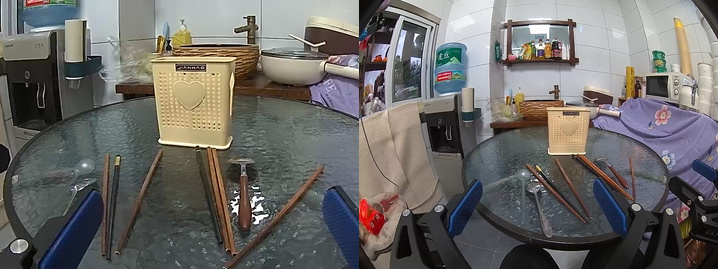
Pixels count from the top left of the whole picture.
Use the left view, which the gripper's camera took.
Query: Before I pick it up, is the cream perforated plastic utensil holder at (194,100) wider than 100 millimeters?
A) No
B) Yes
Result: B
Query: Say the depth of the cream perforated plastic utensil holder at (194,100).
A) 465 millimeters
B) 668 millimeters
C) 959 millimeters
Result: A
